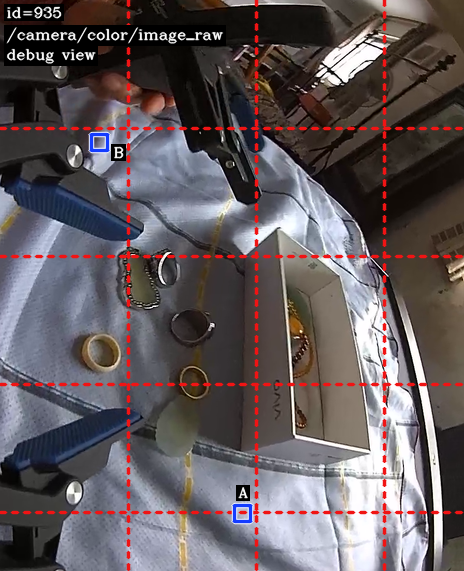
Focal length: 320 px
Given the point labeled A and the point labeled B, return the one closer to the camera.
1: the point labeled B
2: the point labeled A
2
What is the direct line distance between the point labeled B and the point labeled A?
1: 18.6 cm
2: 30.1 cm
2
